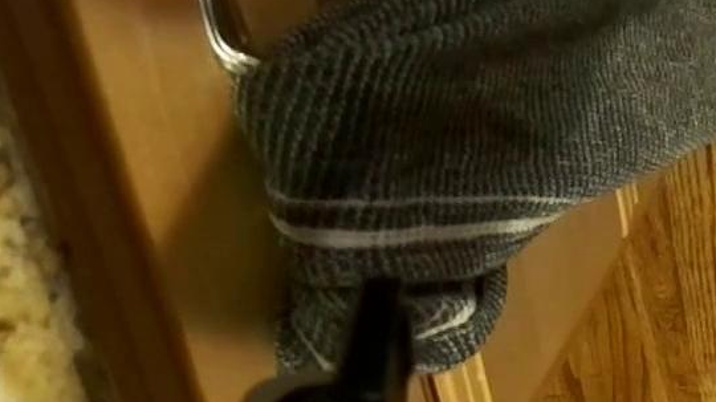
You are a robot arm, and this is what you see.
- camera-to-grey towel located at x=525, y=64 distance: 32.0 centimetres.
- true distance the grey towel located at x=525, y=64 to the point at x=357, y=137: 8.7 centimetres.
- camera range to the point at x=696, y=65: 42.2 centimetres.
